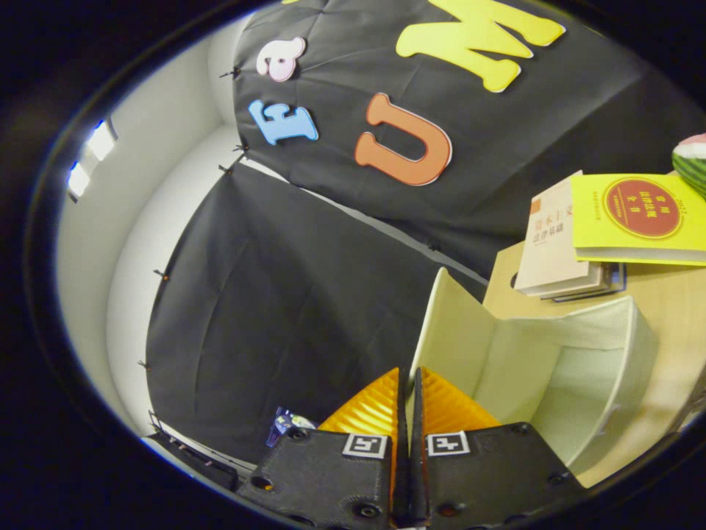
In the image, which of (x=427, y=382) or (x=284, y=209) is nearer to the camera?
(x=427, y=382)

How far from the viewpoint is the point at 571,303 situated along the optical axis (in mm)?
311

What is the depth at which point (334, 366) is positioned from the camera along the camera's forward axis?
0.852m

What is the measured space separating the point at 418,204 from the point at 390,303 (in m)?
0.448

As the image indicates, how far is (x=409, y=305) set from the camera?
2.994 ft

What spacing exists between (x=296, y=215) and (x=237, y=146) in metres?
0.655

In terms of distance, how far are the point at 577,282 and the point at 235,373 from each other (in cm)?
114.5

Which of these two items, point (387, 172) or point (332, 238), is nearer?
point (387, 172)

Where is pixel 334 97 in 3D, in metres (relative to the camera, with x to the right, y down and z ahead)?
(-0.094, -0.559, 0.525)

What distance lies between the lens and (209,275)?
3.000ft

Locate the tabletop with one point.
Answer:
(693, 294)

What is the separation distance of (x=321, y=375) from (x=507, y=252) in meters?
0.872

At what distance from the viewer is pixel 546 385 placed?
0.721 ft

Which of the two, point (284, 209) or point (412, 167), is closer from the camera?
point (412, 167)

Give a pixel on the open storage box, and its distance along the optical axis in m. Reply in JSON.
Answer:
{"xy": [576, 368], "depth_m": 0.193}

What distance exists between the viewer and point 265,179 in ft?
3.448

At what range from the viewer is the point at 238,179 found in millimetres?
1048

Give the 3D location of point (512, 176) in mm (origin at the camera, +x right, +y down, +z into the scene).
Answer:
(390, -269, 463)

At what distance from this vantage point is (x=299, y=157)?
2.959 feet
